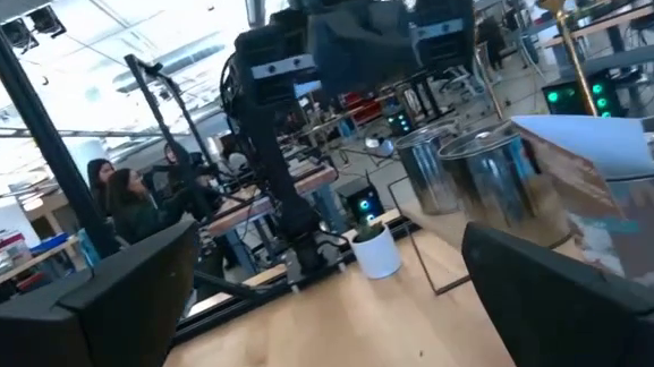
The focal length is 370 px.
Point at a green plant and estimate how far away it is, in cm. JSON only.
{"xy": [366, 230], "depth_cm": 67.7}
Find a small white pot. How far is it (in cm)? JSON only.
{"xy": [376, 253], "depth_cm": 64.4}
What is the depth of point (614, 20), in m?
2.855
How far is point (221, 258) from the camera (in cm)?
224.1
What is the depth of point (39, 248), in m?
4.567
